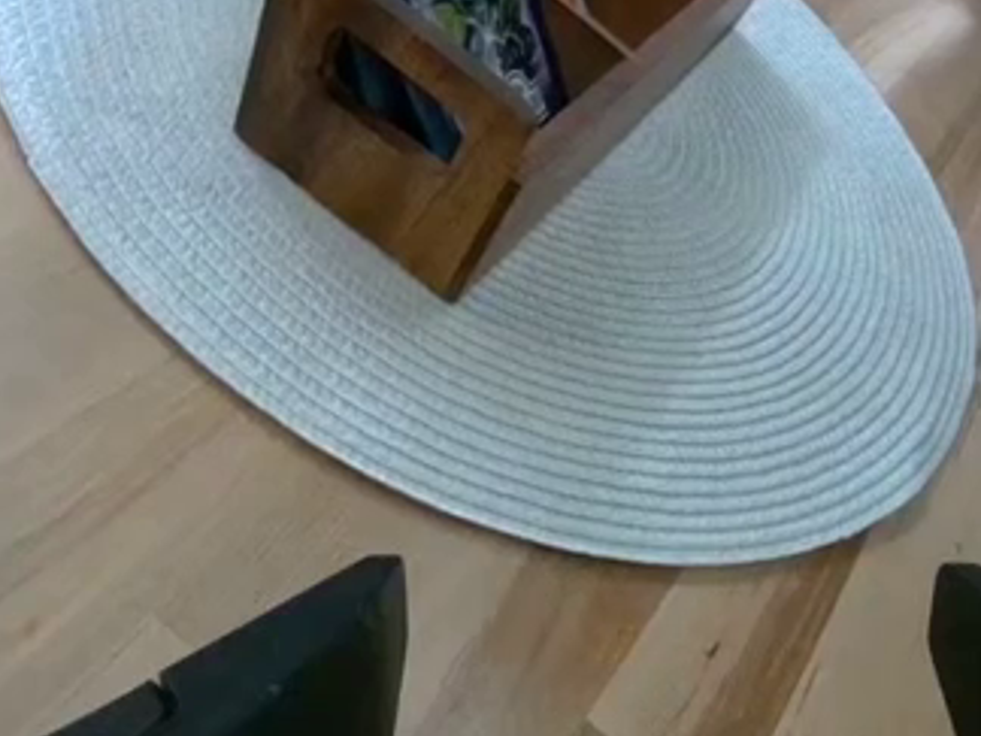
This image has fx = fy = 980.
the wooden tray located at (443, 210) distance along gripper axis - 174 mm
lateral correction for the wooden tray - Left
